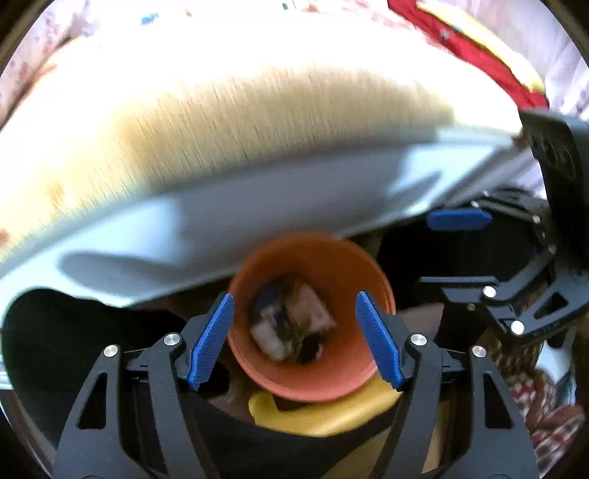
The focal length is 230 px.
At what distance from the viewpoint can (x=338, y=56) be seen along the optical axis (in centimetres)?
9.8

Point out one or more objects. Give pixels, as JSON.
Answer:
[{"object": "orange bin", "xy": [342, 375]}]

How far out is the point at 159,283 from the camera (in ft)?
1.098

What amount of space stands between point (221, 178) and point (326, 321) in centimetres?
39.8

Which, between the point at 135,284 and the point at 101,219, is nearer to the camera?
the point at 101,219

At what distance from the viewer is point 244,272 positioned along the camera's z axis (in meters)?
0.279

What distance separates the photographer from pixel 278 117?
0.106 m

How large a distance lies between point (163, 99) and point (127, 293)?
0.379m

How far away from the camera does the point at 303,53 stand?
0.093 metres

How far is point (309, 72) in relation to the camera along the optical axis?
3.79 inches

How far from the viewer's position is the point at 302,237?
0.304 meters

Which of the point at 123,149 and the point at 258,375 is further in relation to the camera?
the point at 258,375

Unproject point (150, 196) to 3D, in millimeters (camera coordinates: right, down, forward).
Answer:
(-84, -25, 110)

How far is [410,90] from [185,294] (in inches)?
18.63

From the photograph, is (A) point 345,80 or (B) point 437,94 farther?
(B) point 437,94

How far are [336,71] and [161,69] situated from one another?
3.66 inches

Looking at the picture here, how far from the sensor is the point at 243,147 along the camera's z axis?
0.112m

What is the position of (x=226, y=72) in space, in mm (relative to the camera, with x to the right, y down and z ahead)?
(-33, -80, 83)
